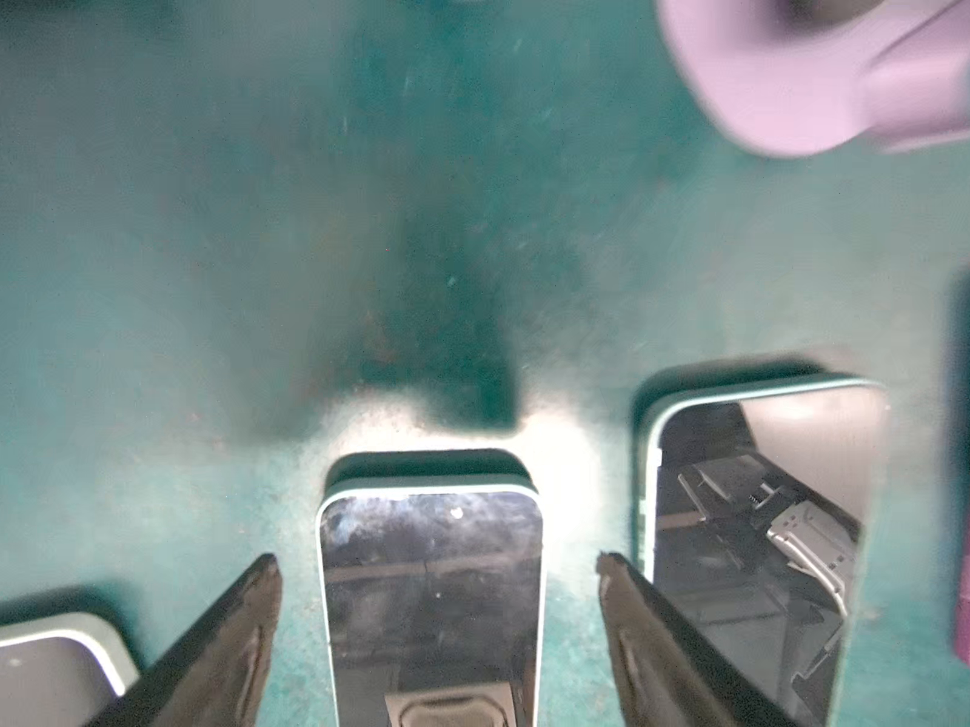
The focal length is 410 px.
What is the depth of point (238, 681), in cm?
7.9
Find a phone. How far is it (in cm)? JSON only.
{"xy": [430, 546], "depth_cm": 13.0}
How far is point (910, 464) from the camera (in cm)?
13.6
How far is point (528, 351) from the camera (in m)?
0.12
